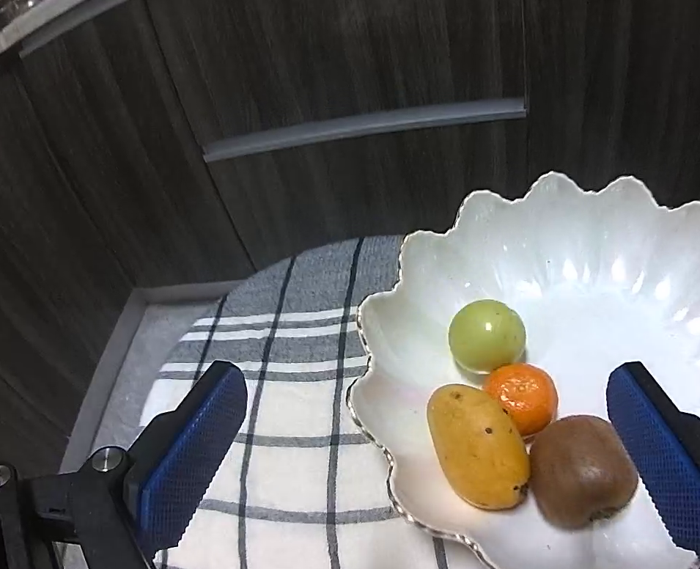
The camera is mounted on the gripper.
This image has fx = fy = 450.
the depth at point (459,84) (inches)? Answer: 25.6 in.
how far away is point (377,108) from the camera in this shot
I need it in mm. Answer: 703 mm.
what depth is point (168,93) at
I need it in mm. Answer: 707 mm.
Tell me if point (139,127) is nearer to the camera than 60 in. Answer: Yes.
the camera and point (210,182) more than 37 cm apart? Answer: Yes.
